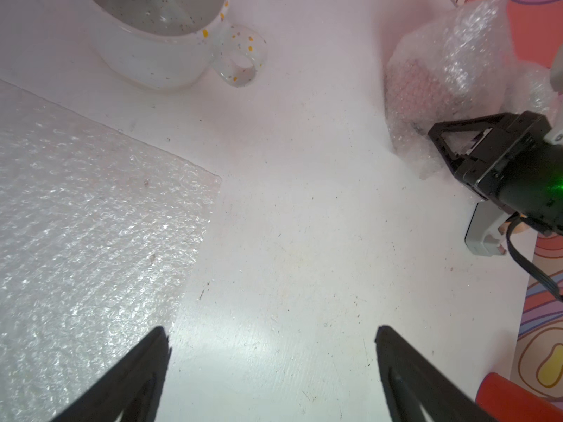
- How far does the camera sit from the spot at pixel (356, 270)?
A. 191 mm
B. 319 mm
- B.
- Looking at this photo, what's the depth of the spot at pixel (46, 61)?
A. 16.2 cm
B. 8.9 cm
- A.
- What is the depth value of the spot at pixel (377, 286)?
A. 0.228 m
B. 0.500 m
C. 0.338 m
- C.
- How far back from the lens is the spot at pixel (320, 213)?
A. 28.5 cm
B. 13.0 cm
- A.
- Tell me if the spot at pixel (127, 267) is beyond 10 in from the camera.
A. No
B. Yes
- A.
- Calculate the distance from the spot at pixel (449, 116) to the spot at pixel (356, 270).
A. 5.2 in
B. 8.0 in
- B.
